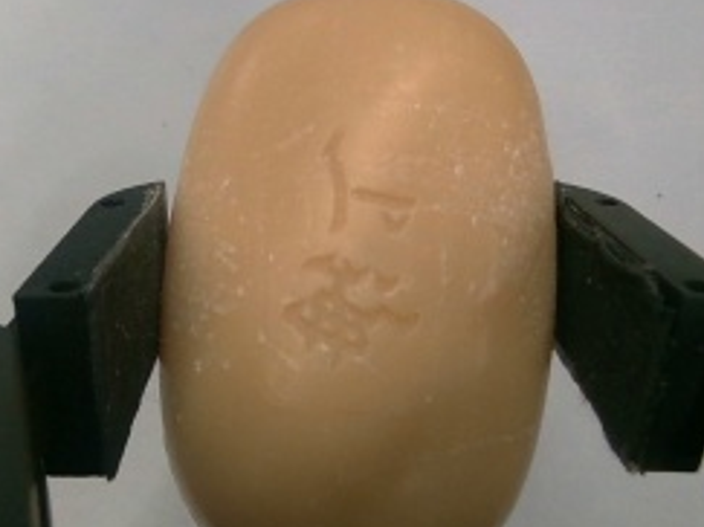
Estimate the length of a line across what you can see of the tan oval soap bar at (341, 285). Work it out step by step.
Real span ≈ 5.8 cm
Opposite edges: (167, 278), (552, 294)
Span in the image = √((552 - 167)² + (294 - 278)²) = 385 px
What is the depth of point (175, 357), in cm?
9.3
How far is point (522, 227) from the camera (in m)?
0.091
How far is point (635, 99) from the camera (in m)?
0.185
